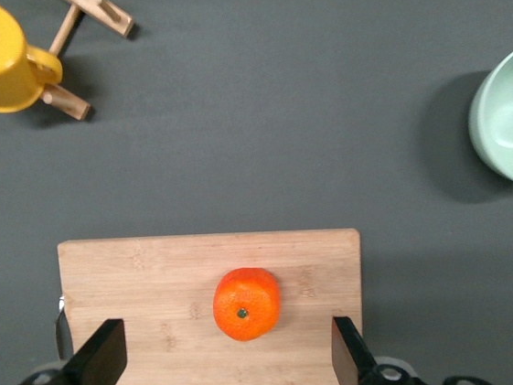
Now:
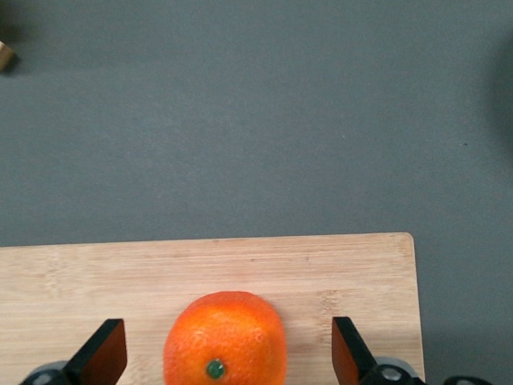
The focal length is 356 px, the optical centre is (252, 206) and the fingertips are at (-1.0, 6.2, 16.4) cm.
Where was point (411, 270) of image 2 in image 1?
[356, 253]
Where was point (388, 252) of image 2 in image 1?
[342, 243]
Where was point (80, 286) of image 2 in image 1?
[155, 264]
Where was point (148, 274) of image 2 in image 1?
[196, 256]
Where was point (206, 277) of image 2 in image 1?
[232, 258]
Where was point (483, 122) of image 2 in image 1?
[413, 154]
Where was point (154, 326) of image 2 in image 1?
[202, 286]
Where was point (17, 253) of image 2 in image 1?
[114, 244]
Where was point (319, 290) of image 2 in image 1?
[300, 265]
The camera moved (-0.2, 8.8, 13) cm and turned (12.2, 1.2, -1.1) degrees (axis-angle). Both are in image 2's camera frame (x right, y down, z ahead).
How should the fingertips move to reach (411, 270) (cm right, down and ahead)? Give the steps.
In image 1: (356, 253)
Lens distortion: small
Corrected for the turn = (356, 253) rotated by (-12.2, -1.2, 1.1) degrees = (352, 335)
Shift in y = 335 - 270 = 65 px
Pixels from centre = 335 - 206 = 129 px
Depth = (focal length * move down - pixels from centre * move ahead) / shift = (356 * 8.8 - 129 * 13) / 65 = (3132.8 - 1677) / 65 = 1455.8 / 65 = 22.4 cm
Right of the camera = (x - centre x) * depth / focal length = (411 - 252) * 22.4 / 356 = 10.0 cm
Down from the camera = (y - centre y) * depth / focal length = (270 - 206) * 22.4 / 356 = 4.0 cm
Offset = (right, down, depth) - fingertips = (10.0, 4.0, 22.4) - (-1.0, 6.2, 16.4) = (11.0, -2.2, 6.0) cm
Between the fingers? no
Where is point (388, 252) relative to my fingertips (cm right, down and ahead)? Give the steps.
In image 1: (342, 243)
Lens distortion: small
Corrected for the turn = (342, 243) rotated by (-12.2, -1.2, 1.1) degrees = (337, 324)
Shift in y = 324 - 252 = 72 px
Pixels from centre = 324 - 206 = 118 px
Depth = (focal length * move down - pixels from centre * move ahead) / shift = (356 * 8.8 - 118 * 13) / 72 = (3132.8 - 1534) / 72 = 1598.8 / 72 = 22.2 cm
Right of the camera = (x - centre x) * depth / focal length = (388 - 252) * 22.2 / 356 = 8.5 cm
Down from the camera = (y - centre y) * depth / focal length = (252 - 206) * 22.2 / 356 = 2.9 cm
Offset = (right, down, depth) - fingertips = (8.5, 2.9, 22.2) - (-1.0, 6.2, 16.4) = (9.5, -3.3, 5.8) cm
Between the fingers? no
